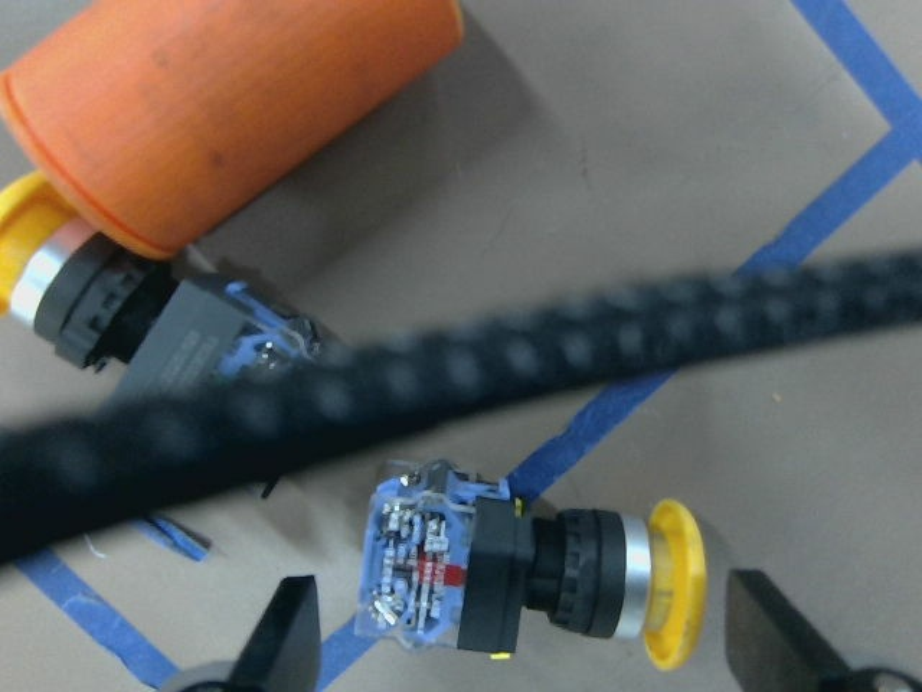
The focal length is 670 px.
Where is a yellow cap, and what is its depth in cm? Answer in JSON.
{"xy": [680, 565], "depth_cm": 14.9}
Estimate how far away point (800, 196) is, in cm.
17.0
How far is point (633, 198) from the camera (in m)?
0.17
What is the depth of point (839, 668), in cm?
10.9
